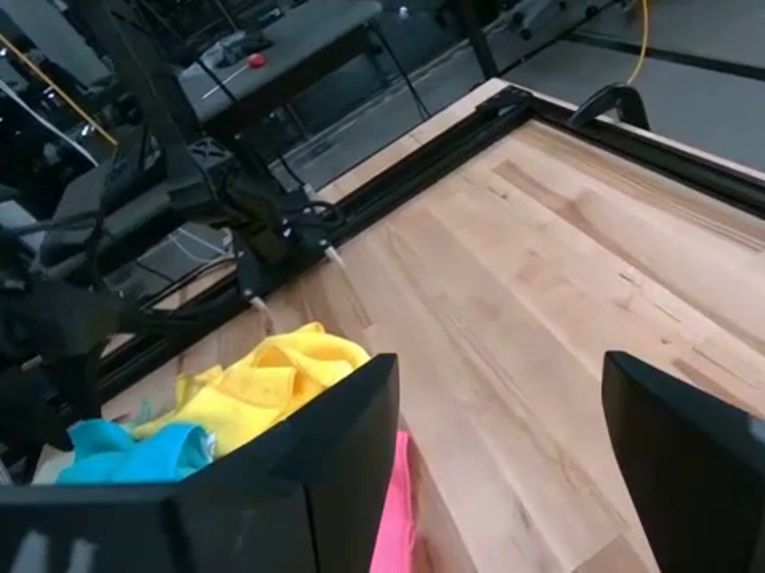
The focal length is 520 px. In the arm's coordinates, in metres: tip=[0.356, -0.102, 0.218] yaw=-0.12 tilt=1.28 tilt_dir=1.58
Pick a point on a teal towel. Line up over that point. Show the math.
Teal towel: pixel (114, 459)
Going straight down, the gripper lands: below the picture
Gap right in the picture ≈ -0.354 m
Gap up in the picture ≈ 0.150 m
Picture right, in the arm's axes = (cos(yaw), sin(yaw)) = (cos(-0.12), sin(-0.12)) = (0.993, -0.120)
Picture up, in the arm's axes = (-sin(yaw), cos(yaw)) = (0.120, 0.993)
Move = gap right × picture right + gap up × picture up = -0.354 × (0.993, -0.120) + 0.150 × (0.120, 0.993) = (-0.334, 0.191) m
Goal = tip + move = (0.356, -0.102) + (-0.334, 0.191) = (0.022, 0.089) m
Length of the move = √((-0.334)² + 0.191²) = 0.385 m
Lined up already (within 0.02 m)? 0.385 ≥ 0.02, so no
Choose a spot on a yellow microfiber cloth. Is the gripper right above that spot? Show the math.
Yellow microfiber cloth: pixel (239, 398)
Going straight down, the gripper lands: below the picture
Gap right in the picture ≈ -0.287 m
Gap up in the picture ≈ 0.212 m
Picture right, in the arm's axes = (cos(yaw), sin(yaw)) = (cos(-0.12), sin(-0.12)) = (0.993, -0.120)
Picture up, in the arm's axes = (-sin(yaw), cos(yaw)) = (0.120, 0.993)
Move = gap right × picture right + gap up × picture up = -0.287 × (0.993, -0.120) + 0.212 × (0.120, 0.993) = (-0.260, 0.245) m
Goal = tip + move = (0.356, -0.102) + (-0.260, 0.245) = (0.096, 0.143) m
Length of the move = √((-0.260)² + 0.245²) = 0.357 m
Lined up (within 0.02 m)? 0.357 ≥ 0.02, so no
